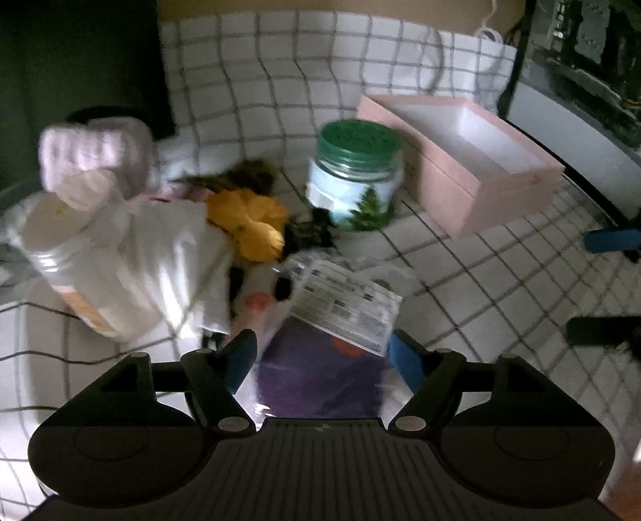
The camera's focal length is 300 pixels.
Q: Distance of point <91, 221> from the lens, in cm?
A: 11.9
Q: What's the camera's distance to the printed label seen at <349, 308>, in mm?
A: 150
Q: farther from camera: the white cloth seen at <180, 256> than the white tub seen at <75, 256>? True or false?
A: True
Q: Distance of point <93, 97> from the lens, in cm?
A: 14.4
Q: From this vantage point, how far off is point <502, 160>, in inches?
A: 14.2
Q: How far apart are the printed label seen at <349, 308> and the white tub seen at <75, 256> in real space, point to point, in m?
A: 0.149
